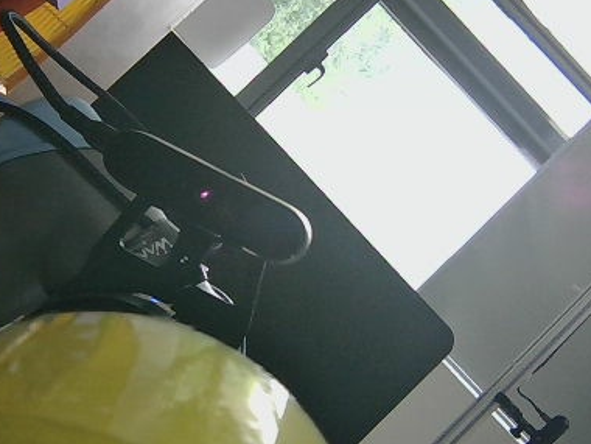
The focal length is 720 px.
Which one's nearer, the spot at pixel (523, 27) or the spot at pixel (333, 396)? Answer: It's the spot at pixel (523, 27).
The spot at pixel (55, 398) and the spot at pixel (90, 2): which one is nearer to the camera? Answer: The spot at pixel (55, 398) sits closer.
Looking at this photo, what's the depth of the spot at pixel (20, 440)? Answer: The camera is 16.6 cm from the spot at pixel (20, 440).
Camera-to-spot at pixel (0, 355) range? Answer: It's about 17.0 cm away.
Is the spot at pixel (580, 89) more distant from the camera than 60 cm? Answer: Yep.
